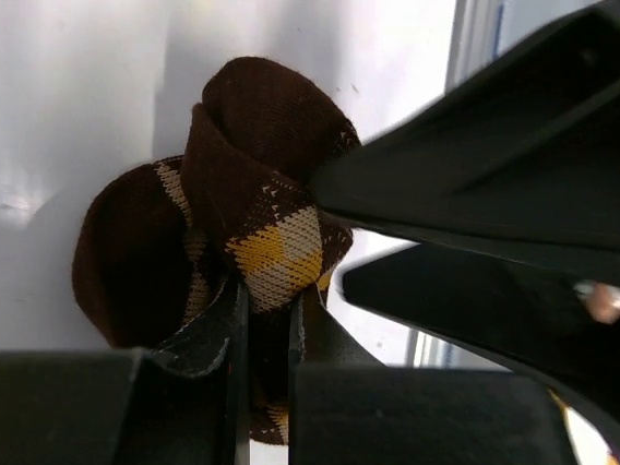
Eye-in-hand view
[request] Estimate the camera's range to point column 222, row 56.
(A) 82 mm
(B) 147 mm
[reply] (B) 147 mm
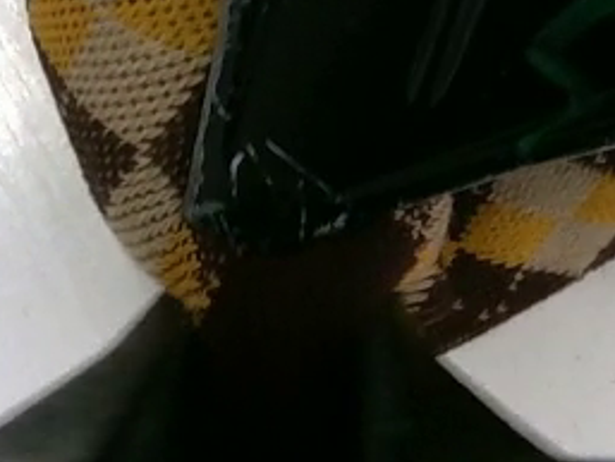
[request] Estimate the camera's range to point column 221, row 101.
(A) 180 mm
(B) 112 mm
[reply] (B) 112 mm
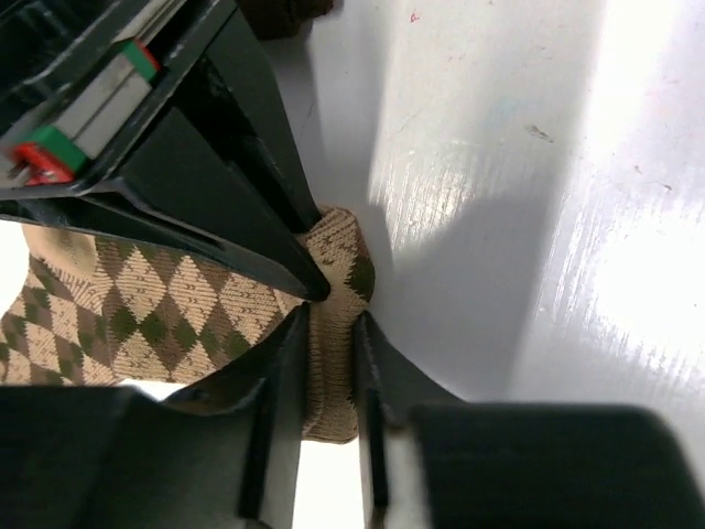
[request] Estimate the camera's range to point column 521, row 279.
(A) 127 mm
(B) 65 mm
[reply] (A) 127 mm
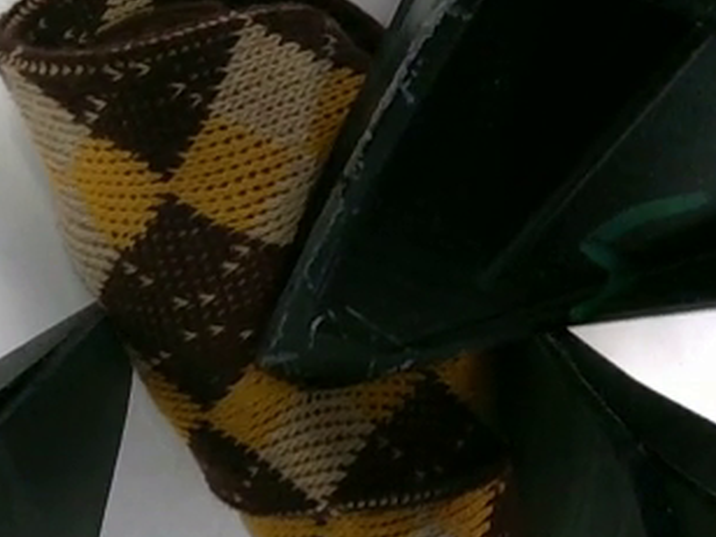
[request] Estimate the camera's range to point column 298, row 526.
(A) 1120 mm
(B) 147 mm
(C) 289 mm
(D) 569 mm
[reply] (B) 147 mm
